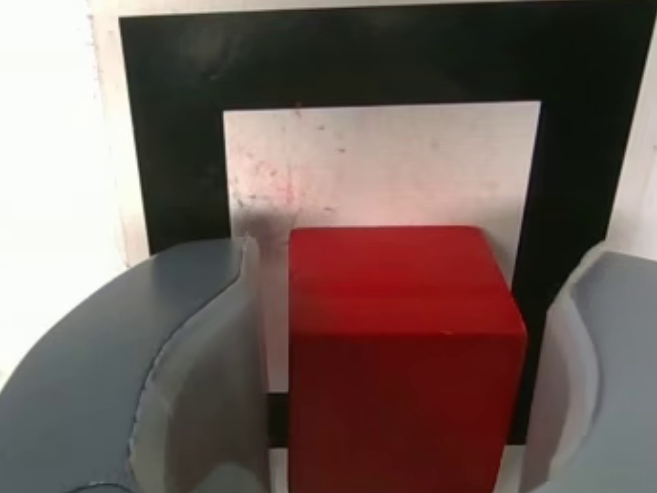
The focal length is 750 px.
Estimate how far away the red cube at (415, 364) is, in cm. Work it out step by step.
True size ≈ 3.9 cm
Edges: (289, 364), (522, 364)
Apparent size = 522 − 289 = 233 px
Distance from the camera = focal length × true size / apparent size = 750 × 3.9 / 233 = 12.6 cm
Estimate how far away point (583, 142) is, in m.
0.146
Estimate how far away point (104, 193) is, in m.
0.156
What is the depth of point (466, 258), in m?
0.143
